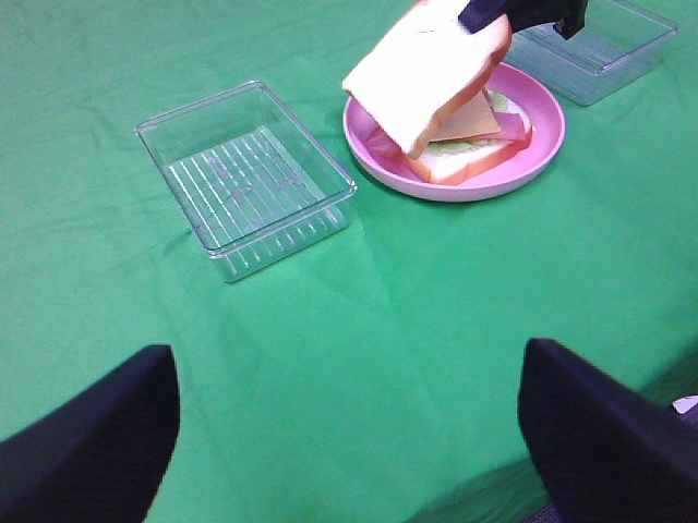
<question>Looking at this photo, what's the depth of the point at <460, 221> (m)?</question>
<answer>The depth of the point at <460, 221> is 0.474 meters.</answer>
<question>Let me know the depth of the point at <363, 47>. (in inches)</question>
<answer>The camera sees the point at <363, 47> at a depth of 26.4 inches.</answer>
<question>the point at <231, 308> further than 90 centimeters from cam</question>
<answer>No.</answer>
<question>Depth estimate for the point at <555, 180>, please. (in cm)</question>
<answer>Seen from the camera, the point at <555, 180> lies at a depth of 50.2 centimeters.</answer>
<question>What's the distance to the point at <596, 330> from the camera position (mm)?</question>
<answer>The point at <596, 330> appears at a camera distance of 400 millimeters.</answer>
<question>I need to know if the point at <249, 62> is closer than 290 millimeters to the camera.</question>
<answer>No.</answer>
